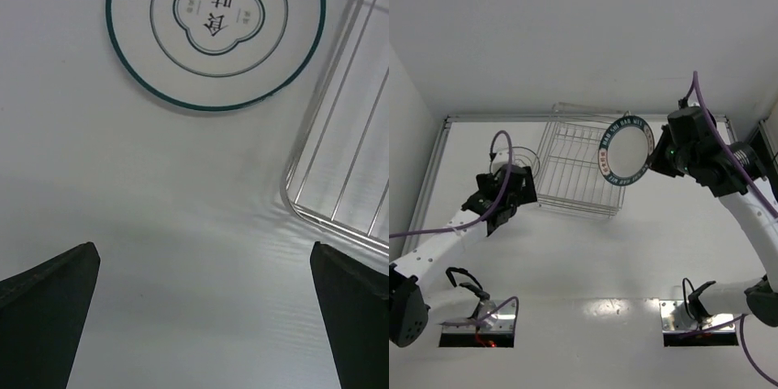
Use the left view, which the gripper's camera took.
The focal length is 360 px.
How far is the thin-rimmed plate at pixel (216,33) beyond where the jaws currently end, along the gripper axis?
0.227 metres.
